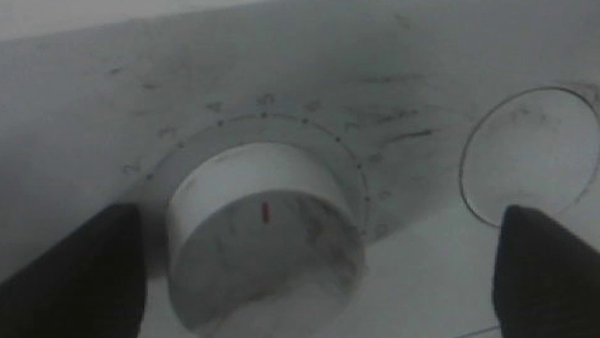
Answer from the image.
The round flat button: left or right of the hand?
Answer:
Right.
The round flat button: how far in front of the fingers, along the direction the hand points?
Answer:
2.5 cm.
